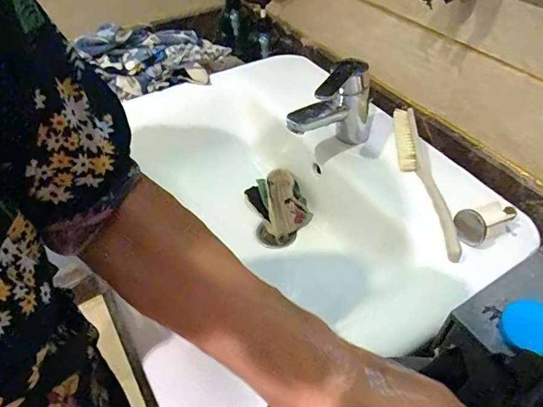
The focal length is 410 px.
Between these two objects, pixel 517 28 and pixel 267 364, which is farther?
pixel 517 28

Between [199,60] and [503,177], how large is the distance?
50.9 cm

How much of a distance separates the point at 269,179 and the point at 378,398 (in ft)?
1.631

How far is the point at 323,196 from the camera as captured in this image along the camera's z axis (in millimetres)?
621

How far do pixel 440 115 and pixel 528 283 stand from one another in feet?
1.047

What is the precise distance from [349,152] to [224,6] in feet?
1.794

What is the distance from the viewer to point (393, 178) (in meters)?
0.535

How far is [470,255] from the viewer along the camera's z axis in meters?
0.438

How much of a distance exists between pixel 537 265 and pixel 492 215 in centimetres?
8.4

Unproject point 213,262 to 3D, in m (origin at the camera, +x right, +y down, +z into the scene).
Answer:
(-0.038, 0.039, 0.271)

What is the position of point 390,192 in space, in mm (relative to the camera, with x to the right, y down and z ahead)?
(152, -14, 529)

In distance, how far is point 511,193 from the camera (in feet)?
1.738

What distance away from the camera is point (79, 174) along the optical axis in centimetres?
26.1

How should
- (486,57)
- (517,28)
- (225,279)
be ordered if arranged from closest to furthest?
(225,279), (517,28), (486,57)

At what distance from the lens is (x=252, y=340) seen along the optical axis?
240mm

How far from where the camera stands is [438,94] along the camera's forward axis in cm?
60.1

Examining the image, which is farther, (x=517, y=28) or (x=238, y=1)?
(x=238, y=1)

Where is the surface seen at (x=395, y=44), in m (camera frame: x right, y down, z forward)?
(0.187, -0.241, 0.622)

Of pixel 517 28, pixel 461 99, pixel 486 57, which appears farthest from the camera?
pixel 461 99

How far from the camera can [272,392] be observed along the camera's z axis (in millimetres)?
230

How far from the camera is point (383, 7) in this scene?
0.627m

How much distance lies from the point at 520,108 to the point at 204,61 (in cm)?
49.0
